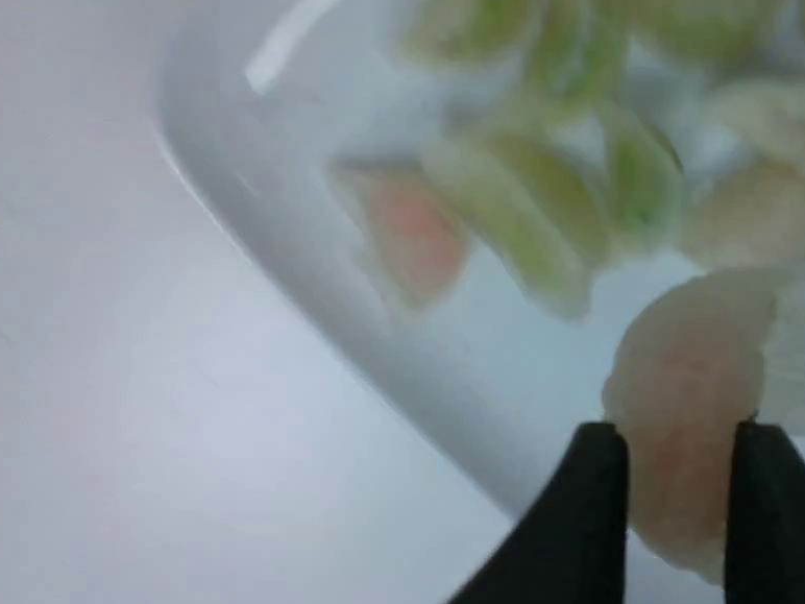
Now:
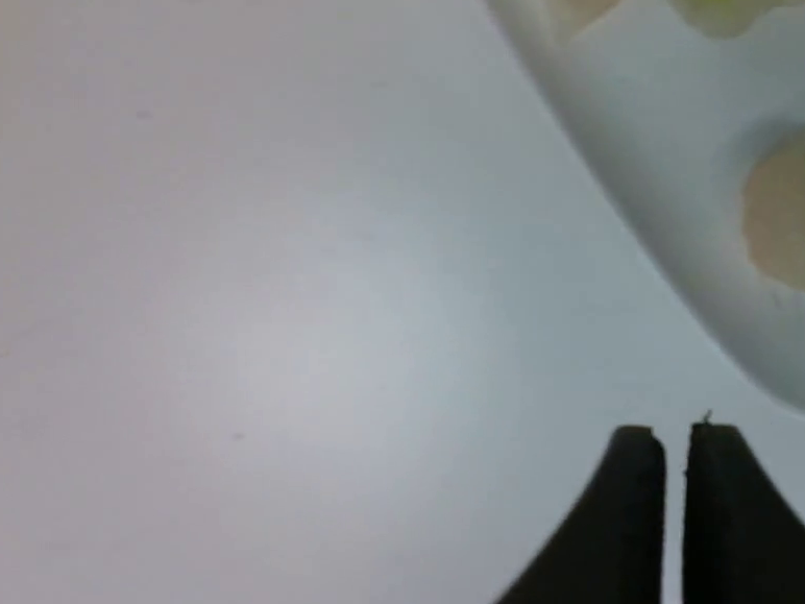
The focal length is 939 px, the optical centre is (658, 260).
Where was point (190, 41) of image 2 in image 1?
[17, 388]
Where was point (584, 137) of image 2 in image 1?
[443, 413]
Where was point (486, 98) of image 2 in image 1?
[337, 389]
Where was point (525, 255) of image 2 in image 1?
[401, 526]
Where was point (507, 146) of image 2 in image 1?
[366, 430]
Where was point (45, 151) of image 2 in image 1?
out of view
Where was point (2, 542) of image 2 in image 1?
out of view
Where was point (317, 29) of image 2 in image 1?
[148, 355]
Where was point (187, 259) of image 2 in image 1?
[56, 589]
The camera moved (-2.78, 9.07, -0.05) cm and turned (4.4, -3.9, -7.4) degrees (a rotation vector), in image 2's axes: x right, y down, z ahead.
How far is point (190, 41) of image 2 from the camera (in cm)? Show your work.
Match in image 1: (17, 388)
Lens distortion: small
With the camera's turn undone = (17, 388) rotated by (-4.4, 3.9, 7.4) degrees = (86, 378)
Shift in y = 378 - 41 = 337 px
Pixels from centre = 378 - 260 = 118 px
Depth = (focal length * move down - pixels from centre * move ahead) / shift = (939 * 9.07 - 118 * (-0.05)) / 337 = (8516.73 - (-5.9)) / 337 = 8522.63 / 337 = 25.3 cm
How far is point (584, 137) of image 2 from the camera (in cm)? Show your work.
Match in image 1: (443, 413)
Lens distortion: small
With the camera's turn undone = (443, 413) rotated by (-4.4, 3.9, 7.4) degrees = (484, 460)
Shift in y = 460 - 137 = 323 px
Pixels from centre = 460 - 260 = 200 px
Depth = (focal length * move down - pixels from centre * move ahead) / shift = (939 * 9.07 - 200 * (-0.05)) / 323 = (8516.73 - (-10)) / 323 = 8526.73 / 323 = 26.4 cm
